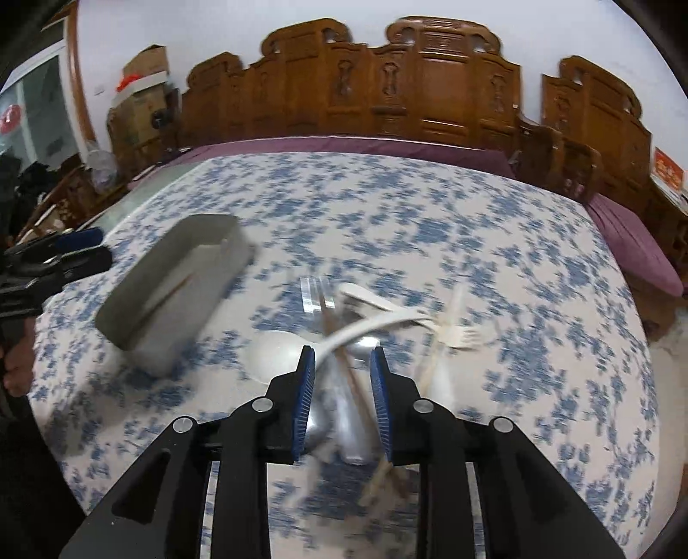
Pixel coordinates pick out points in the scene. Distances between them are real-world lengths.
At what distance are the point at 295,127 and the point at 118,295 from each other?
127.7cm

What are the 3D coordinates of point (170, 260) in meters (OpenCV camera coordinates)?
(-0.243, -0.042, 0.317)

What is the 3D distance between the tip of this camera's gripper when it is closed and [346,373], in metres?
0.090

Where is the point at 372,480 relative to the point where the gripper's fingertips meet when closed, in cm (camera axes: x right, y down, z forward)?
(2.0, 9.7, 2.1)

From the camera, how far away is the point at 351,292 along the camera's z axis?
10.58 inches

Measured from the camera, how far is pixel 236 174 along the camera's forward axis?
564 millimetres

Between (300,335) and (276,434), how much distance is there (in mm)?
175

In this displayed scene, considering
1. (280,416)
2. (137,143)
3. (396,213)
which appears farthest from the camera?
(137,143)

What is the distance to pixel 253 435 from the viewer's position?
0.208ft

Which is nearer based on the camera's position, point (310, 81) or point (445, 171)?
point (445, 171)

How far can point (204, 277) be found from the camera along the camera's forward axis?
0.808 feet

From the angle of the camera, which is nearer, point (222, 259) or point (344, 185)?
point (222, 259)

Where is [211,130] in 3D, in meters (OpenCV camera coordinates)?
(-0.867, -1.055, 1.367)

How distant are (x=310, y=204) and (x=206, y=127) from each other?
1604mm

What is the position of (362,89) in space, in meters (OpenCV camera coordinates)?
(0.091, -0.932, 0.969)

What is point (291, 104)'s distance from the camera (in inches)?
44.20

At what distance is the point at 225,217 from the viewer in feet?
1.008

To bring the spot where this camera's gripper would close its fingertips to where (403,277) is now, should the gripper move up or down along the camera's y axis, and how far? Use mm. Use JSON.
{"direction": "up", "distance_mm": 51}

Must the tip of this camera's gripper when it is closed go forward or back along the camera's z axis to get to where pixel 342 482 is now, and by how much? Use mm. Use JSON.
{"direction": "forward", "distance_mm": 21}

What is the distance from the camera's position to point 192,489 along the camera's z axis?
46mm

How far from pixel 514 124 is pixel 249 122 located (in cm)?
139.2

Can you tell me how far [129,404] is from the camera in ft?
0.620

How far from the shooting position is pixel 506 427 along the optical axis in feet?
0.201

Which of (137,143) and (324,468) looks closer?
(324,468)

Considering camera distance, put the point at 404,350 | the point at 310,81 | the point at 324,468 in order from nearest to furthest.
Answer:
the point at 324,468 → the point at 404,350 → the point at 310,81

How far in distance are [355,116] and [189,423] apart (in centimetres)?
131.4

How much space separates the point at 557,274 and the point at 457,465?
1.115ft
